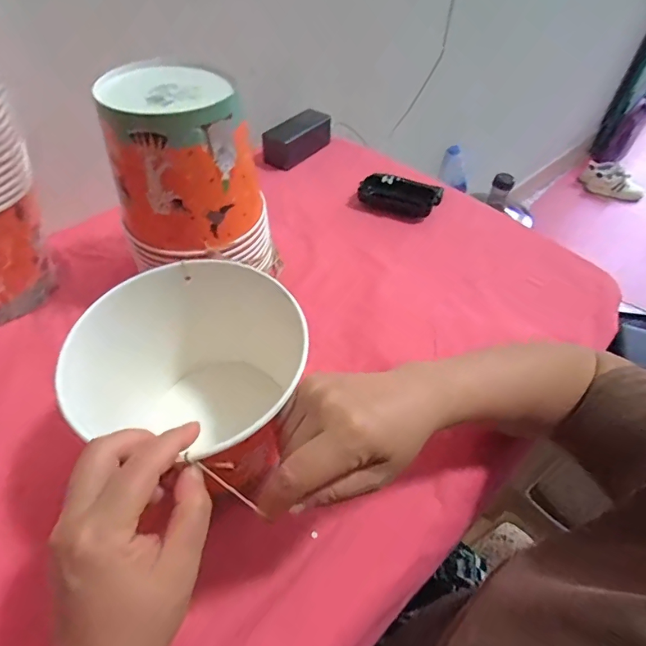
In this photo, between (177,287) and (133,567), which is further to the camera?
(177,287)

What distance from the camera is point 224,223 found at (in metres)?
0.436

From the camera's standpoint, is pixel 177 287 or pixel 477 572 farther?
pixel 477 572

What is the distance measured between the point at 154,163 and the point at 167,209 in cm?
4.5

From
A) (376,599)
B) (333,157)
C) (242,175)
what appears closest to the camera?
(376,599)

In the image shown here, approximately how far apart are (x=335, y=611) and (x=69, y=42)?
98.8cm

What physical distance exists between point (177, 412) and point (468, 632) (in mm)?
261

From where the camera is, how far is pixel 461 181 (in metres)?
1.468

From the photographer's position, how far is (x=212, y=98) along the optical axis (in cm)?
38.5

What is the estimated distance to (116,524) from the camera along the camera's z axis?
0.197 metres

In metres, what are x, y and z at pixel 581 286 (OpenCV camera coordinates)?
(0.331, -0.047, 0.558)

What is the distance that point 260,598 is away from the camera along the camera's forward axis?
0.295 meters

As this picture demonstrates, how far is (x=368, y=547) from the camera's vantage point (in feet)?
1.071

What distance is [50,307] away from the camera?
495 millimetres

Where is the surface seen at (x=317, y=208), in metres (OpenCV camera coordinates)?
(-0.009, -0.177, 0.662)

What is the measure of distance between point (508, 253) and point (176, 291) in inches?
17.29

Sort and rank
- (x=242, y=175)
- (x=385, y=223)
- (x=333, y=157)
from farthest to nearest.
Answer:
(x=333, y=157)
(x=385, y=223)
(x=242, y=175)

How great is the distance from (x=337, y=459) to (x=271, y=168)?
0.610 m

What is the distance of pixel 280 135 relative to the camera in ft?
2.262

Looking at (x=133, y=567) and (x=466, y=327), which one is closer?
(x=133, y=567)

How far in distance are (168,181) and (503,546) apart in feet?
3.718

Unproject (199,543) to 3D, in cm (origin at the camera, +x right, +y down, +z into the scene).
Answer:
(-6.5, 11.5, 22.0)

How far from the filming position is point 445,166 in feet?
4.733
